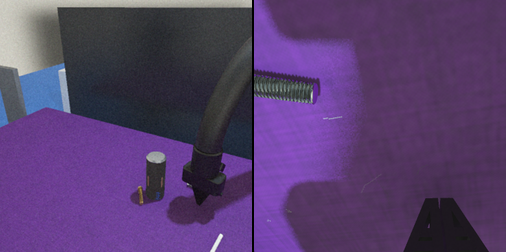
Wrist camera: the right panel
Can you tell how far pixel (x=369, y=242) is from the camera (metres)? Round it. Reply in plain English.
Seen from the camera, pixel (x=369, y=242) lies at a depth of 0.13 metres.

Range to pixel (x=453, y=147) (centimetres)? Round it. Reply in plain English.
Looking through the camera, pixel (x=453, y=147) is about 9 centimetres away.

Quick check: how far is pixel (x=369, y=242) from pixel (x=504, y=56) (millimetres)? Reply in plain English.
The straight-line distance between pixel (x=369, y=242) and pixel (x=504, y=56) is 103 millimetres.

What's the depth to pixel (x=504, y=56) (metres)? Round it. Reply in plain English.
In this image, the depth of pixel (x=504, y=56) is roughly 0.07 metres.

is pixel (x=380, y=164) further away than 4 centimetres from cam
Yep.

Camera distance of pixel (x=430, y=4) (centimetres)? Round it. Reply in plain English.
Pixel (x=430, y=4) appears at a camera distance of 7 centimetres.

